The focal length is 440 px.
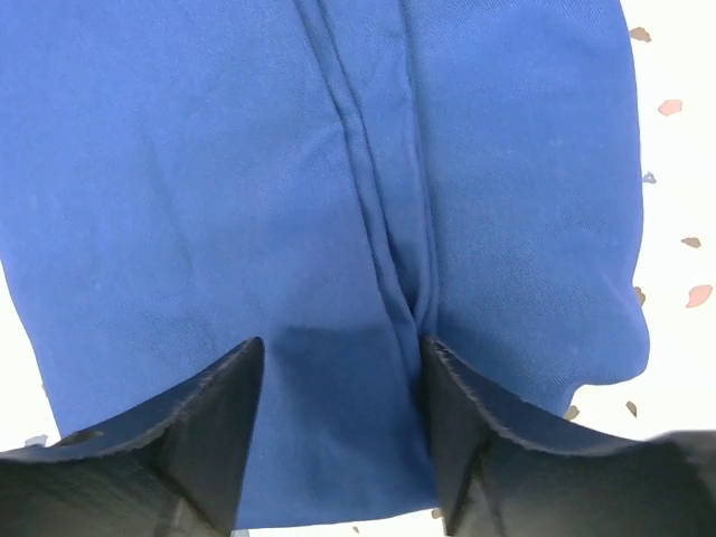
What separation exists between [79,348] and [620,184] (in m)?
0.21

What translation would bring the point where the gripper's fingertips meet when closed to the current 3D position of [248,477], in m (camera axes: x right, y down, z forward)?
(-0.034, 0.050, 0.008)

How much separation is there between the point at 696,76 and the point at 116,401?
0.934ft

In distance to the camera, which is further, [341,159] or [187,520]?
[341,159]

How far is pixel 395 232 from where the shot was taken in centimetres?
14.1

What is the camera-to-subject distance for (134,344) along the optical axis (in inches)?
6.67

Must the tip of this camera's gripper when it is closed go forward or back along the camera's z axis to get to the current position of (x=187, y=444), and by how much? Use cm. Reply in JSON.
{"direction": "back", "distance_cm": 6.6}

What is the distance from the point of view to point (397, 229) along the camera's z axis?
0.14 meters

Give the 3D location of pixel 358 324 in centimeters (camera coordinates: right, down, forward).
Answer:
(-0.2, 1.7, 14.1)

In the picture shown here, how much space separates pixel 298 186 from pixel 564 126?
0.298 ft

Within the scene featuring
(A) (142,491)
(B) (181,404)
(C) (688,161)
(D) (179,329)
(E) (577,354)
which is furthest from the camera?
(C) (688,161)

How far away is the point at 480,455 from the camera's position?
7.8 centimetres

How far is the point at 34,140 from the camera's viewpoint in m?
0.17

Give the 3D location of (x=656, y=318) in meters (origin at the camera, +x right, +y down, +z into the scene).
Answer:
(0.138, 0.022, 0.205)

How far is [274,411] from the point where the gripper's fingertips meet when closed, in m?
0.03

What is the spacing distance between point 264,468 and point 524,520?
0.378 feet

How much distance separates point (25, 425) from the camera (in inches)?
10.84

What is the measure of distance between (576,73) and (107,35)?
0.537 feet

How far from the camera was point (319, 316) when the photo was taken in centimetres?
14.6

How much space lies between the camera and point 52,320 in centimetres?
18.0

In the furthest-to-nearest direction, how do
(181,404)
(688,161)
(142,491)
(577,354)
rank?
(688,161), (577,354), (181,404), (142,491)

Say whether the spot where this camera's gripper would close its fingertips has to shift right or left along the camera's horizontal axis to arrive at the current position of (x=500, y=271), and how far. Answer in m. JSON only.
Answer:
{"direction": "right", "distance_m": 0.052}

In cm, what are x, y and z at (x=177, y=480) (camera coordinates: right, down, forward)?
(-3.4, 3.8, 7.8)

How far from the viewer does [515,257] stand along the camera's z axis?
0.14 m

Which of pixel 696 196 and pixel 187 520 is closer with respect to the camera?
pixel 187 520

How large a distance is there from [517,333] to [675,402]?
129 millimetres

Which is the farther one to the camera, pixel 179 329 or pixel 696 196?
pixel 696 196
